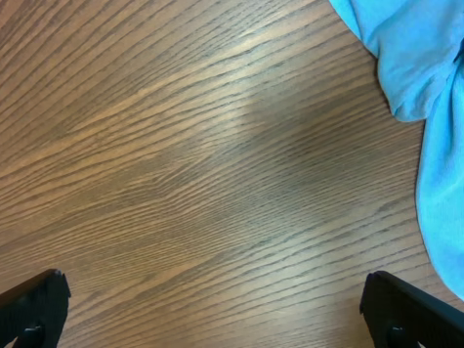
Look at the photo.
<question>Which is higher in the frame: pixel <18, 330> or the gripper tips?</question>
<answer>the gripper tips</answer>
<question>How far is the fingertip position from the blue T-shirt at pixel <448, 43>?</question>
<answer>7.9in</answer>
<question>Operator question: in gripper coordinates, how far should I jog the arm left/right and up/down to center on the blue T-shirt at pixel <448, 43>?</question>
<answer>5.4in right, 2.5in up</answer>
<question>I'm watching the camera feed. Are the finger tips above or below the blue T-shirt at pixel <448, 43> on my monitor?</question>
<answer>below</answer>
